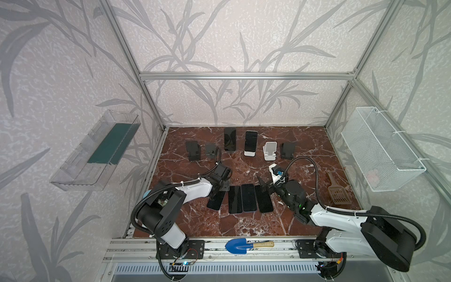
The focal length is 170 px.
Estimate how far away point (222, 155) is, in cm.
109.7
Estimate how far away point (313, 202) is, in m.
0.648
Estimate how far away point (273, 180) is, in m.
0.727
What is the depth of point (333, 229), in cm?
65.4
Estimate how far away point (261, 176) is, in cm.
99.7
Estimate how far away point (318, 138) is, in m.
1.188
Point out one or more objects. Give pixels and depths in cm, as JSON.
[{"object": "black folding stand", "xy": [287, 149], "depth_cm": 103.7}, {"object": "blue-edged phone", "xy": [248, 190], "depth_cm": 92.6}, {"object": "brown slotted tray", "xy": [339, 195], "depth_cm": 92.0}, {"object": "aluminium front rail", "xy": [284, 249], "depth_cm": 77.1}, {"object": "blue trowel wooden handle", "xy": [239, 246], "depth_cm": 77.0}, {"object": "white stand", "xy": [270, 149], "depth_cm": 103.7}]
